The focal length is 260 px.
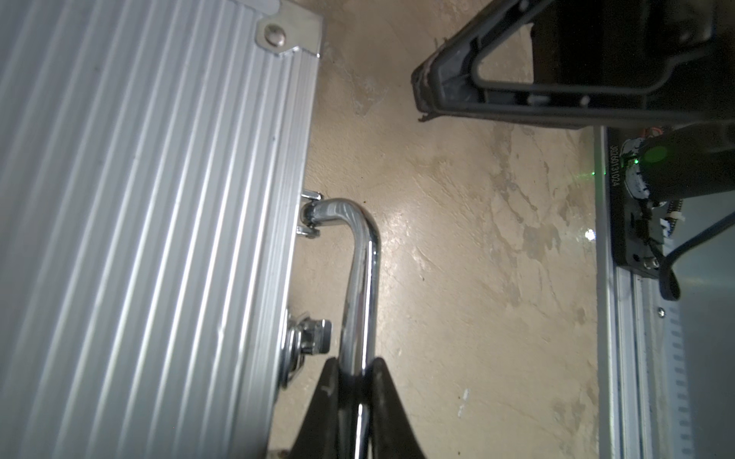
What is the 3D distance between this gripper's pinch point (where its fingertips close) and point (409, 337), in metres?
0.064

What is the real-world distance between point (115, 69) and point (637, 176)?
1.288ft

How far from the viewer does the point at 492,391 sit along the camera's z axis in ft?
0.557

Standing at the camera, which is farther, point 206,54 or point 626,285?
point 626,285

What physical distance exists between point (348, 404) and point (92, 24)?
0.112 meters

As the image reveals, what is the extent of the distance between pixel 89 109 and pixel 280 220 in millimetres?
50

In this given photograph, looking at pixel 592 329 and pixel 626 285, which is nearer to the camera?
pixel 592 329

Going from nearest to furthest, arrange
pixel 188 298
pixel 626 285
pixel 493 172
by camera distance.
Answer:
pixel 188 298 < pixel 493 172 < pixel 626 285

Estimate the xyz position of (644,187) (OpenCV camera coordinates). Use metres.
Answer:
(0.287, -0.033, 0.255)

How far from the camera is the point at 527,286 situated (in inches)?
7.68

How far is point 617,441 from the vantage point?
210 mm

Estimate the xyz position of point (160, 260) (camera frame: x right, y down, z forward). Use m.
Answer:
(-0.047, 0.008, 0.062)

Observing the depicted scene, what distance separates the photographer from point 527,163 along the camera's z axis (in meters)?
0.212

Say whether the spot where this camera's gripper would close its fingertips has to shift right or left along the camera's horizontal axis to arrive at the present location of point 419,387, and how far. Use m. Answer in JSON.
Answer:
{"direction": "right", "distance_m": 0.036}

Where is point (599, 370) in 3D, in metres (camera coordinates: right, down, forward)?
(0.206, 0.117, 0.217)

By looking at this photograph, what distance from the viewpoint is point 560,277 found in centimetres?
21.1

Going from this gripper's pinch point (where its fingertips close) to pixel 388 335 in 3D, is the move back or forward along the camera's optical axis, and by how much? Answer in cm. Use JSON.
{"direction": "forward", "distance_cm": 4.9}

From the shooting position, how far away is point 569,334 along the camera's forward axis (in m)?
0.207

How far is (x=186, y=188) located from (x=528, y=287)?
224 millimetres

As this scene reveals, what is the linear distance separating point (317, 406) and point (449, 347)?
4.82 inches

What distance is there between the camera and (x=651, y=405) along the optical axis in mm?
232

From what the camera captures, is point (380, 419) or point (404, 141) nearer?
point (380, 419)

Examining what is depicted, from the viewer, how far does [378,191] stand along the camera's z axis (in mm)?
154

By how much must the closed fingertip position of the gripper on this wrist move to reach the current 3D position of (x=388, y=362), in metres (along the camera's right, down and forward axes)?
(0.018, 0.022, 0.047)

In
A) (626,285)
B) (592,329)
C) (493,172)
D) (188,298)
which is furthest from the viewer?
(626,285)

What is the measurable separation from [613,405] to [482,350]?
0.153 m

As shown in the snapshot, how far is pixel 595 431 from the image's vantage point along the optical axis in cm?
20.5
